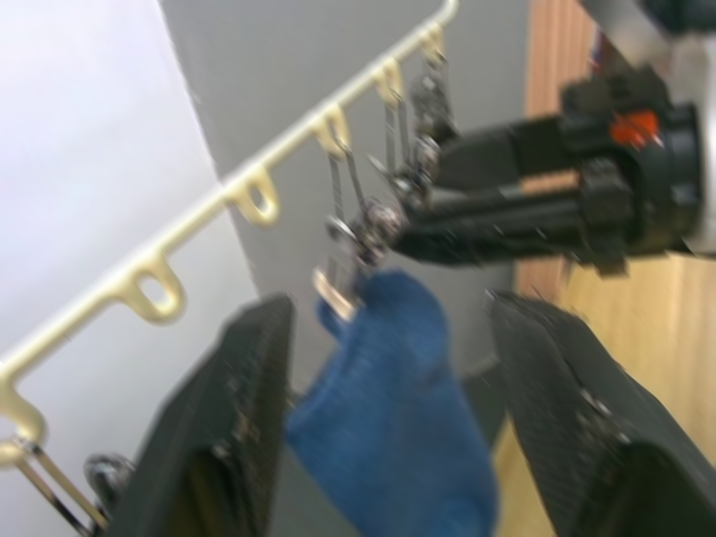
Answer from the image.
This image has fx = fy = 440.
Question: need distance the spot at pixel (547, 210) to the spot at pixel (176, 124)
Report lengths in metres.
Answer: 0.702 m

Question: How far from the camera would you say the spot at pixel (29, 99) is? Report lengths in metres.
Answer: 0.558 m

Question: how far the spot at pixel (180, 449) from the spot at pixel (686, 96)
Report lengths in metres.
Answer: 0.142 m

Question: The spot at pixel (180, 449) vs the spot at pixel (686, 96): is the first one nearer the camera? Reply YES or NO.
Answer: YES

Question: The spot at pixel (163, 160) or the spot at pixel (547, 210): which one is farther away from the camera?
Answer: the spot at pixel (163, 160)

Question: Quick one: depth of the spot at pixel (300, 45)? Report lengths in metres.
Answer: 0.571 m

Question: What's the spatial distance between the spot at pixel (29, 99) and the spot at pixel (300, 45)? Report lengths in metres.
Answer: 0.350 m

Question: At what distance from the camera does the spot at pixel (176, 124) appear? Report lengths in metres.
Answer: 0.709 m

